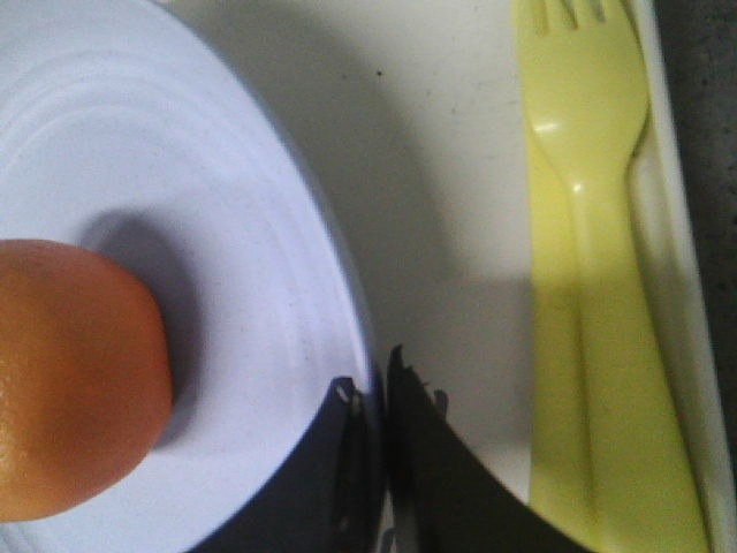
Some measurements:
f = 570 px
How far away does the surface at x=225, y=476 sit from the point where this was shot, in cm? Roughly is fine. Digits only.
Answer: 17
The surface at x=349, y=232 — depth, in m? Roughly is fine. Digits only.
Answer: 0.17
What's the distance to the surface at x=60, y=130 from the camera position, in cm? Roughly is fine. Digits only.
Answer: 18
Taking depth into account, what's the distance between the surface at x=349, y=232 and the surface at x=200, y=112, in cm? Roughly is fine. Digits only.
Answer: 5
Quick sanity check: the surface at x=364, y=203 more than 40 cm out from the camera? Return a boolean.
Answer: False
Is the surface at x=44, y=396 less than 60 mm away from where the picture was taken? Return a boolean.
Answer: False
